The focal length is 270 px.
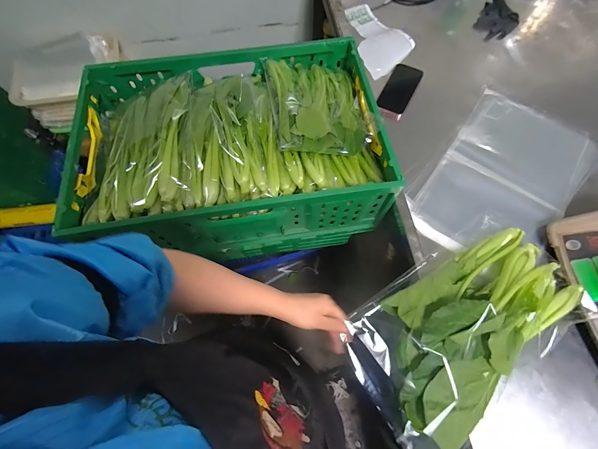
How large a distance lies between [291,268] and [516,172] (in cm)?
91.5

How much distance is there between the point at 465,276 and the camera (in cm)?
48.7

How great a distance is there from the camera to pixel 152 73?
2.112ft

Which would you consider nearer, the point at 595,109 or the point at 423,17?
the point at 595,109

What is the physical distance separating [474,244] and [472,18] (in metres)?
0.688

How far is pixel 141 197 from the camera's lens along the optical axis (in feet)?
1.538

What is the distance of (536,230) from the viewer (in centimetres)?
54.8

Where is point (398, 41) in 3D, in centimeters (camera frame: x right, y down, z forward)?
(25.3, -46.5, 69.7)

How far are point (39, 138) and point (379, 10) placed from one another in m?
1.360

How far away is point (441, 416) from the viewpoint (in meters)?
0.378

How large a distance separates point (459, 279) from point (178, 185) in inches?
20.50

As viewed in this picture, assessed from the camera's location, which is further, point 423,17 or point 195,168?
point 423,17

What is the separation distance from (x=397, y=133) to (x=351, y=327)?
1.486 ft

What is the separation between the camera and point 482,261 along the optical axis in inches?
19.61

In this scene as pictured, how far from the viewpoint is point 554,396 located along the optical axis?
44.8cm

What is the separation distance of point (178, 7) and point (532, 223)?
1768 mm

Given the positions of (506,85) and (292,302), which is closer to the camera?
(292,302)

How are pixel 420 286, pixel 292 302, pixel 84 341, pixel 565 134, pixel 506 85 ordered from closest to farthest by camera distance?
1. pixel 84 341
2. pixel 292 302
3. pixel 420 286
4. pixel 565 134
5. pixel 506 85

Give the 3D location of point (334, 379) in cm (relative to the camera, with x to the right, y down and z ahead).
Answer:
(14.1, 61.5, 108.6)

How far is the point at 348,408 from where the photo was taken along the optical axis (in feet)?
3.629

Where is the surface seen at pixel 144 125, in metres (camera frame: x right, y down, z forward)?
(-0.307, -0.196, 0.545)

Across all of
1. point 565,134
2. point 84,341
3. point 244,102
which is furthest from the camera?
point 565,134

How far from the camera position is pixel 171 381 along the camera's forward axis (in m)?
0.177
